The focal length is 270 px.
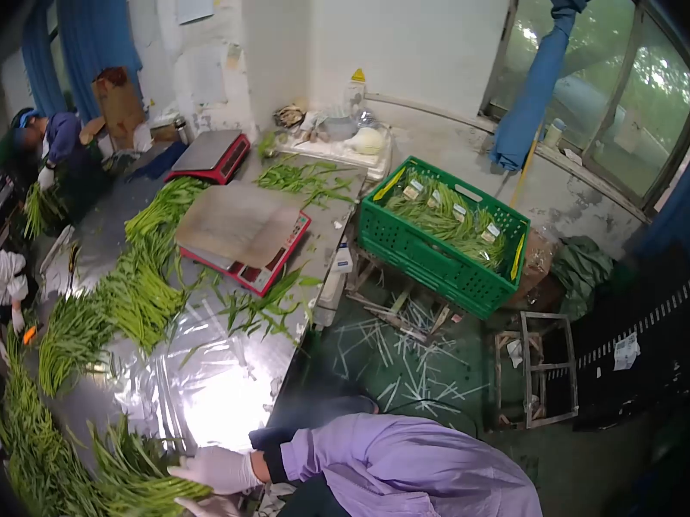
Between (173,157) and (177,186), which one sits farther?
(173,157)

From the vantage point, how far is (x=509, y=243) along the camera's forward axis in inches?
37.66

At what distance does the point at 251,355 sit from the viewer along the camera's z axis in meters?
0.61

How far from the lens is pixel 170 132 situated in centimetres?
118.9

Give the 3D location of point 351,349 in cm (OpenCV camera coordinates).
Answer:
(3.5, 49.6, 138.6)

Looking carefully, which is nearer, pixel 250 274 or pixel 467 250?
pixel 250 274

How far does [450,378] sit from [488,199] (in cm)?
99.4

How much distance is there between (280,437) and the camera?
33.1 cm

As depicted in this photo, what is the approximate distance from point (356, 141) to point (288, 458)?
1102mm

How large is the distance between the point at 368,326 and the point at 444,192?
33.57 inches

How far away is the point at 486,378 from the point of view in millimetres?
1296

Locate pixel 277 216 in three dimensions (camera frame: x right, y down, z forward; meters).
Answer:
(-0.187, -0.116, 0.711)

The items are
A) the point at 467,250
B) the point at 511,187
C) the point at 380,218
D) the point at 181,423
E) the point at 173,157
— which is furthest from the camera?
the point at 511,187

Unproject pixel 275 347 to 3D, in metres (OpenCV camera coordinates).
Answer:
(-0.173, 0.224, 0.624)

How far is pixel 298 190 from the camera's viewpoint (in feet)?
3.09

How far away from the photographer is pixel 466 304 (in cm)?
89.9

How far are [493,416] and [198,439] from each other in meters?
1.46

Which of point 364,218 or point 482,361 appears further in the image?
point 482,361

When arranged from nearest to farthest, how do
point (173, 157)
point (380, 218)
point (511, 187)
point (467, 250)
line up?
point (467, 250), point (380, 218), point (173, 157), point (511, 187)

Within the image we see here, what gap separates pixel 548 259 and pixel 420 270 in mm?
993

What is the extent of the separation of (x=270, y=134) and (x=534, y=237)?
1.56 meters

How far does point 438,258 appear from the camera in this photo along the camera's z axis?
860mm

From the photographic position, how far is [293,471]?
0.28 meters
